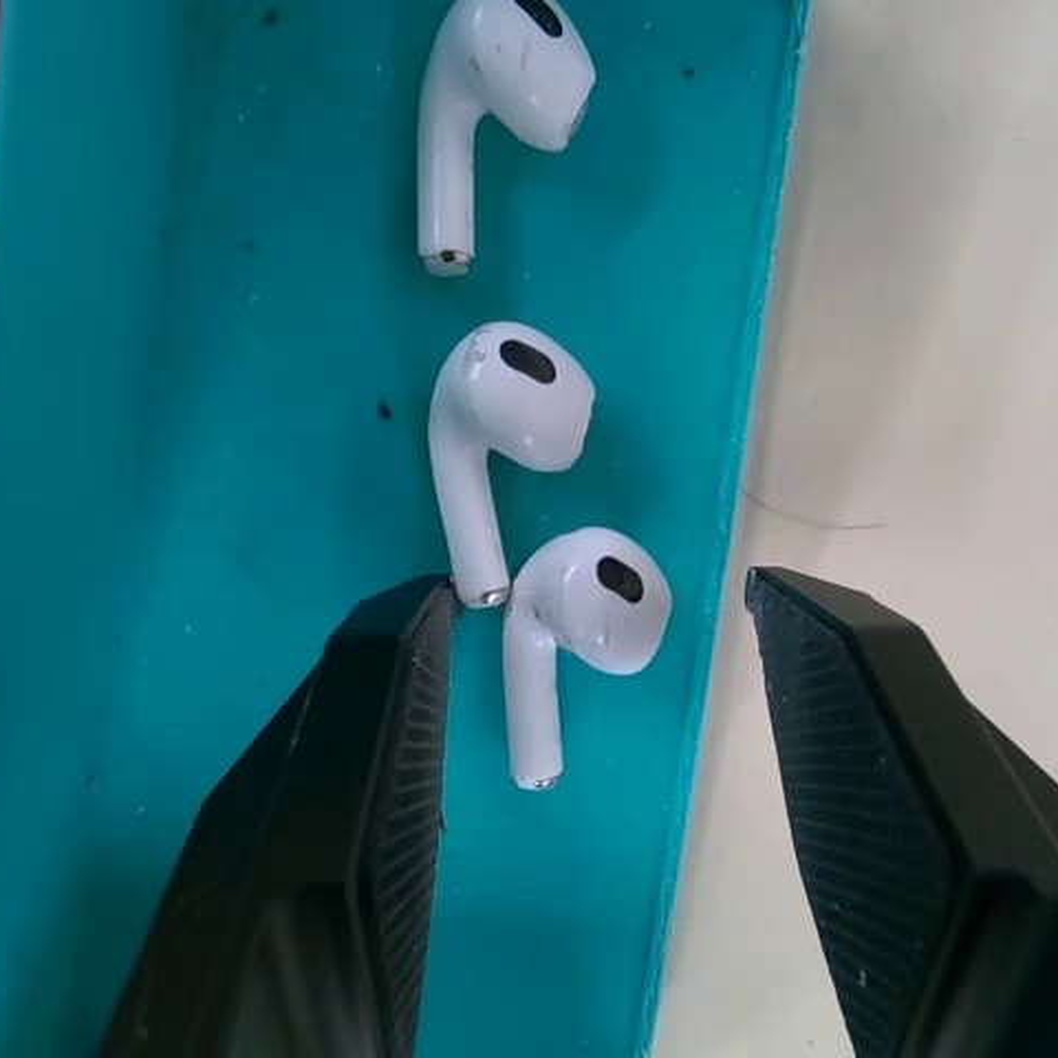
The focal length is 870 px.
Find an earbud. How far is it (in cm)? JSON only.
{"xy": [594, 596], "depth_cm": 10.5}
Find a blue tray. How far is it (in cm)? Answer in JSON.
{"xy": [186, 483], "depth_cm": 11.3}
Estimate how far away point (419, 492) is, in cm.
11.3
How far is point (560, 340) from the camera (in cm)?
11.9
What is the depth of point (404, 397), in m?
0.112
